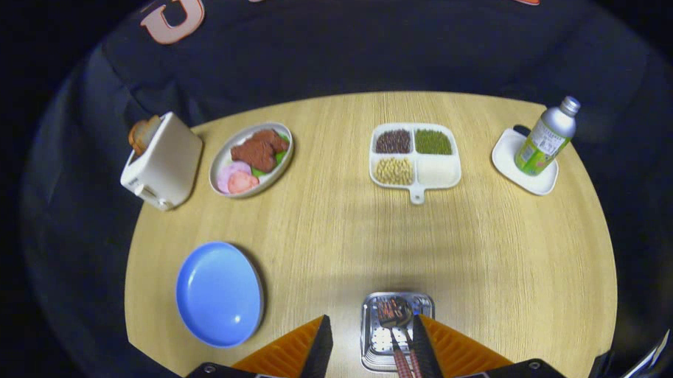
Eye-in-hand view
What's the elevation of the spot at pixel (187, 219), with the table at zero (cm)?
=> around 1.6 cm
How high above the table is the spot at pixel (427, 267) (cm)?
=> around 0.0 cm
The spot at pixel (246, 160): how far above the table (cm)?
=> around 3.1 cm
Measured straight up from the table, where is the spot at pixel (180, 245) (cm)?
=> around 1.6 cm
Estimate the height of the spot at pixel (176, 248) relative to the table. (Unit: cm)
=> around 1.7 cm
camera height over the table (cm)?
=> around 34.2 cm
